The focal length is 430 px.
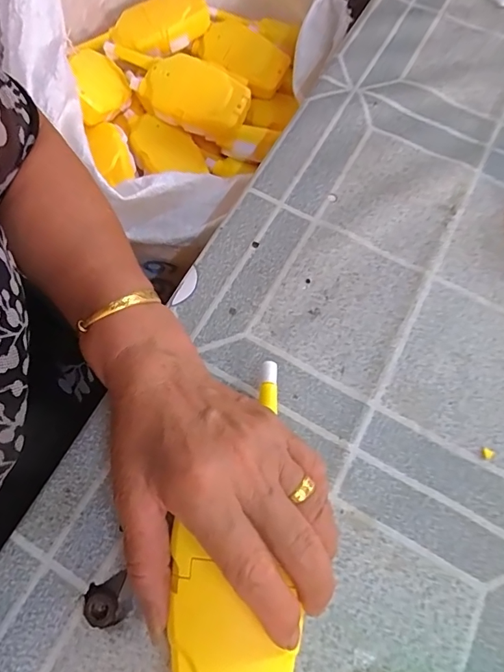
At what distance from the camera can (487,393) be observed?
277 millimetres

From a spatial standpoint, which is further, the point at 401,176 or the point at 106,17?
the point at 106,17

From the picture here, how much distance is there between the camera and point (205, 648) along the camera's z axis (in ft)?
0.615

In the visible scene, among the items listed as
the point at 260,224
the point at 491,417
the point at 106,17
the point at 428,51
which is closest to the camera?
the point at 491,417

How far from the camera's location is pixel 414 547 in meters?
0.241

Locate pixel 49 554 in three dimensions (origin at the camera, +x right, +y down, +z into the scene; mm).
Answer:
(-108, 116, 220)

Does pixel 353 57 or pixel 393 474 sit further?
pixel 353 57

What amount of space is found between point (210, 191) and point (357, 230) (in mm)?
149

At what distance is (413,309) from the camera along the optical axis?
29.3cm

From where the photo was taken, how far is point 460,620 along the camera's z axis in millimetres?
231

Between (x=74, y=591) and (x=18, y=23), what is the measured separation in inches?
15.34

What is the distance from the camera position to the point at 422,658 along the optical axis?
0.224 meters

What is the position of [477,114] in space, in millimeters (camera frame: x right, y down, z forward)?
(171, -171, 350)

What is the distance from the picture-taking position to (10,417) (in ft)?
0.676

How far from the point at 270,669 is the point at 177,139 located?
0.445 metres

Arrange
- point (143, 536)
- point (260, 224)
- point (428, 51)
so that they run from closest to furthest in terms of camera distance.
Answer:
point (143, 536) → point (260, 224) → point (428, 51)

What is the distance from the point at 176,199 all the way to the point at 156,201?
1.8 centimetres

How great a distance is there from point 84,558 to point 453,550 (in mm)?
196

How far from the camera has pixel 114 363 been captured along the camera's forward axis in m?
0.224

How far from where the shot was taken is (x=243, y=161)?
45.1 cm

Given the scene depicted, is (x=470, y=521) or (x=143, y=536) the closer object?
(x=143, y=536)

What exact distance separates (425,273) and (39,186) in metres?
0.259

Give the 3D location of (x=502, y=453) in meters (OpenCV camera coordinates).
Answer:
(0.142, 0.067, 0.263)
